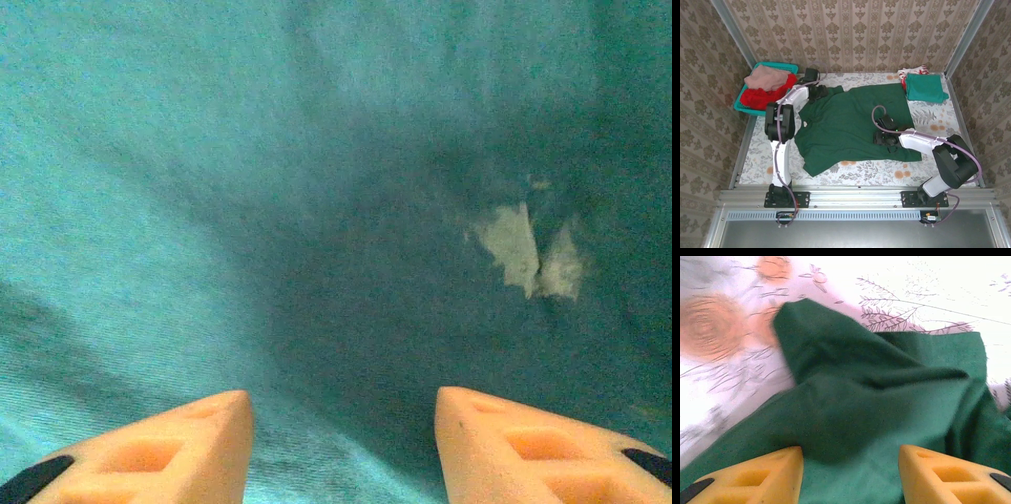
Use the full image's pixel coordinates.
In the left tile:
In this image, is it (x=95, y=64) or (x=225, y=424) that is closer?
(x=225, y=424)

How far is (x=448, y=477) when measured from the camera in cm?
8.5

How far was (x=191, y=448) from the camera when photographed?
0.215 feet

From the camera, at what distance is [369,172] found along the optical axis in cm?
9.8

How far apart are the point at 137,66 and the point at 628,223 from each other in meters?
0.122

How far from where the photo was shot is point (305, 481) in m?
0.104

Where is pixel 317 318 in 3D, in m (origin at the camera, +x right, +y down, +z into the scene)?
(-0.005, 0.016, 0.100)

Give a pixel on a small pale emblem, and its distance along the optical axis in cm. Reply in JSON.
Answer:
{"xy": [525, 253], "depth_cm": 9.1}

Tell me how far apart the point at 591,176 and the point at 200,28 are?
0.099m

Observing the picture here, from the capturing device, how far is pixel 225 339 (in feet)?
0.346

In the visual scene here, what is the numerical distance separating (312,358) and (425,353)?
0.027m

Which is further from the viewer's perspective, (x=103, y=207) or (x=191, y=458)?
(x=103, y=207)

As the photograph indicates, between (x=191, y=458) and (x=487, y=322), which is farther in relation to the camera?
(x=487, y=322)

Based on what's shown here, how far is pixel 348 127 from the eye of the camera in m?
0.099

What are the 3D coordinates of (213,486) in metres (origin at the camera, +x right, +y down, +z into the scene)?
(-0.021, 0.039, 0.067)

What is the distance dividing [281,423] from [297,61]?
0.296 ft

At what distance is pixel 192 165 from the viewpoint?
105 millimetres

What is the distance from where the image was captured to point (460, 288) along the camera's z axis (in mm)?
94
